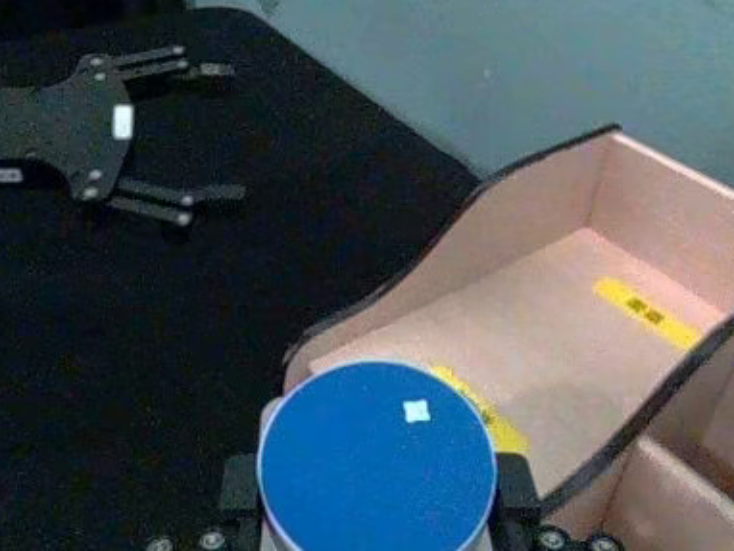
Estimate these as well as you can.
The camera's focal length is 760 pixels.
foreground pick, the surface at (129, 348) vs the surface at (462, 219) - the surface at (462, 219)
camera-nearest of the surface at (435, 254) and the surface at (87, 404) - the surface at (435, 254)
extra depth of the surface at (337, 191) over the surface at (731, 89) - 16.8 centimetres
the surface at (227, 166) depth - 58.2 centimetres
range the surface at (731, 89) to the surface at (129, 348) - 35.2 centimetres
